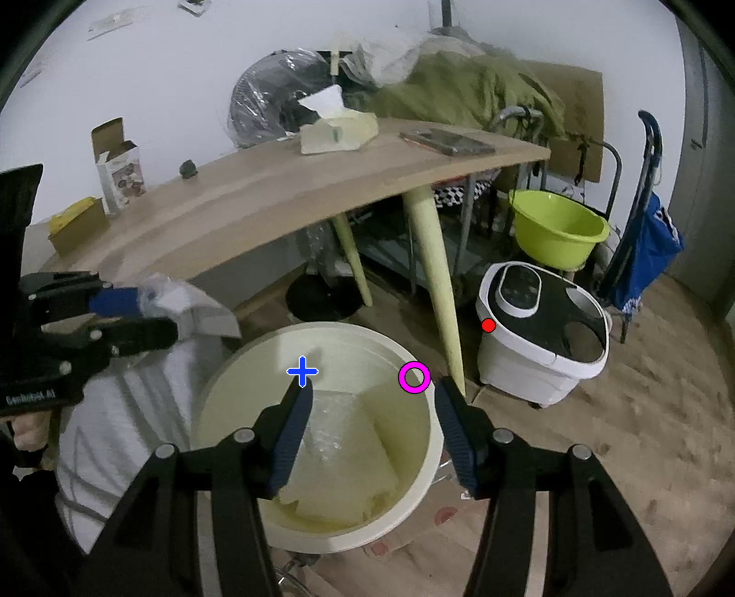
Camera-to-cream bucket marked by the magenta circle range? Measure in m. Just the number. 0.254
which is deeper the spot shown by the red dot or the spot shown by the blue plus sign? spot shown by the red dot
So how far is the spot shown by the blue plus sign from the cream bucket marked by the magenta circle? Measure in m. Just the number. 0.142
